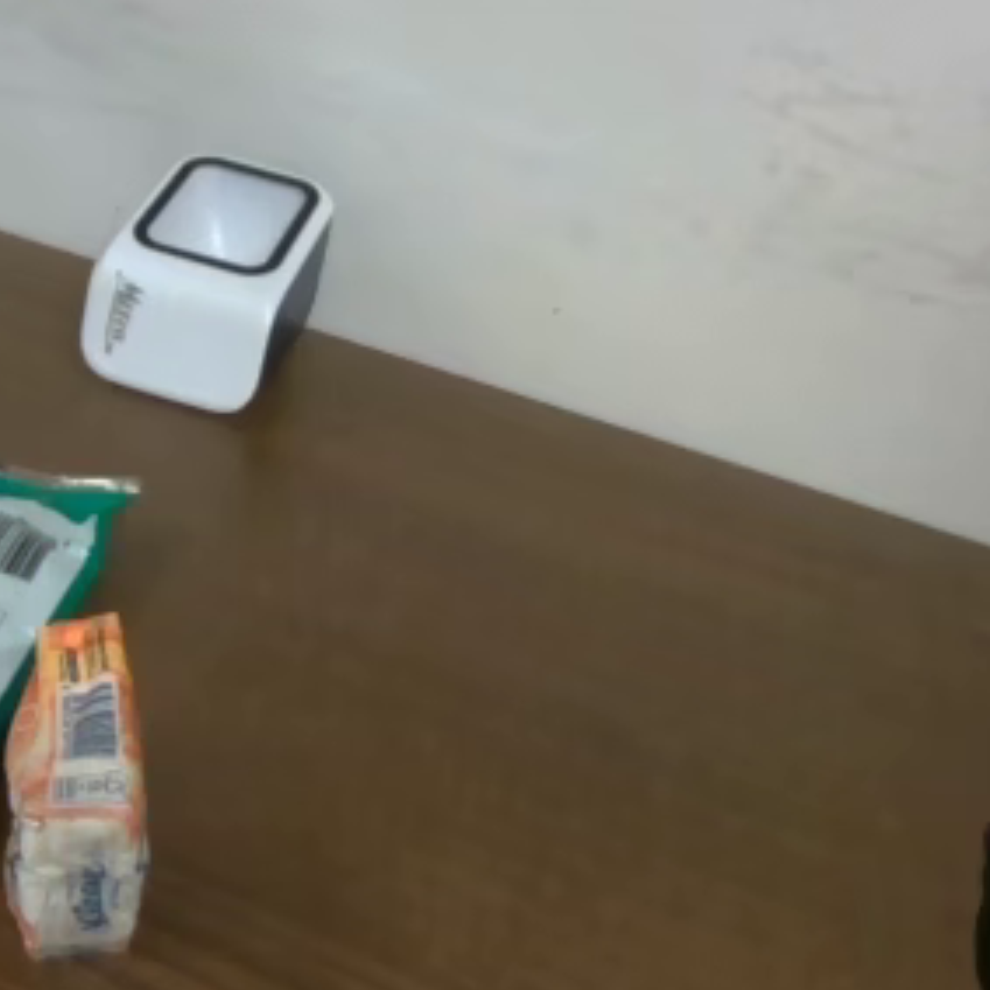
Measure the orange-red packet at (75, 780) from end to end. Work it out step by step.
Physical span ≈ 8.2 cm
Endpoints: (75, 624), (75, 949)
Span in the image = 949 - 624 = 325 px
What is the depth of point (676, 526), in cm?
54.7
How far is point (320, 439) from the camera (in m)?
0.551
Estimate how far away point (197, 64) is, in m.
0.623
